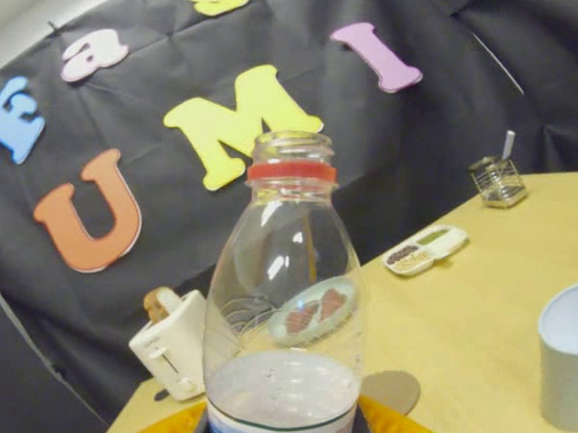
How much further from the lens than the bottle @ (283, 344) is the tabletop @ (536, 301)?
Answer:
233mm
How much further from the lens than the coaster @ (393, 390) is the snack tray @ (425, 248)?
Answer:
321mm
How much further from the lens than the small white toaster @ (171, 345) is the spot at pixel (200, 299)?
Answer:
126mm
